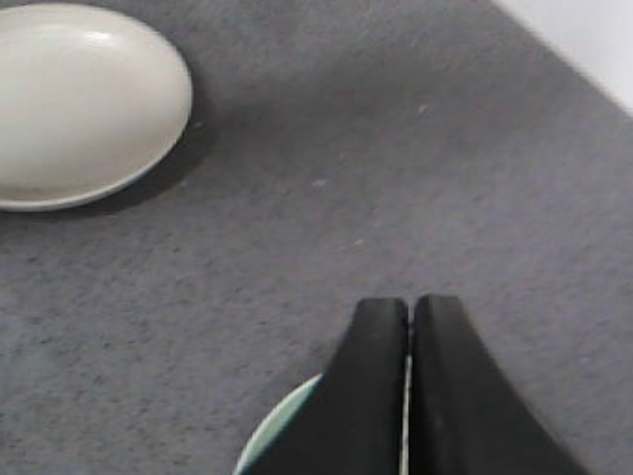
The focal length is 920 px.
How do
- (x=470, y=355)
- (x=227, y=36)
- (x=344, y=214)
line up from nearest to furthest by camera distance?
(x=470, y=355), (x=344, y=214), (x=227, y=36)

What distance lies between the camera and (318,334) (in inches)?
23.17

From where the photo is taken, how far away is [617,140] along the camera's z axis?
728mm

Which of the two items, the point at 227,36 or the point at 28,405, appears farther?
the point at 227,36

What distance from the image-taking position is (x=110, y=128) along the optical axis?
2.194ft

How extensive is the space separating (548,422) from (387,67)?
329mm

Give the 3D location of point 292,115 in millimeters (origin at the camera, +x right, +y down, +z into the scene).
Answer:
(-19, -93, 708)

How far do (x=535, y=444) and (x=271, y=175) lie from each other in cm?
59.2

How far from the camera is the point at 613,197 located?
2.255 feet

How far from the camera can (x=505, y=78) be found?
2.496 feet

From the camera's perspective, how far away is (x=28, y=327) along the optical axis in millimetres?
575

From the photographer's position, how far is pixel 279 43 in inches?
29.87

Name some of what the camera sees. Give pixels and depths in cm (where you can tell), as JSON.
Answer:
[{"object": "green plate", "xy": [270, 433]}, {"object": "white plate", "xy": [39, 104], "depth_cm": 67.9}]

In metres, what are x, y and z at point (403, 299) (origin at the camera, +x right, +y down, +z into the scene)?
(0.057, 0.041, 0.610)

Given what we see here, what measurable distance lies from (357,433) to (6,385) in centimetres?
50.2

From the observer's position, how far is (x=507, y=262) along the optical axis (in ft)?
2.091

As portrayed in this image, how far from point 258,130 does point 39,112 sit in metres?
0.154

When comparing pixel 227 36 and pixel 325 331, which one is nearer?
pixel 325 331
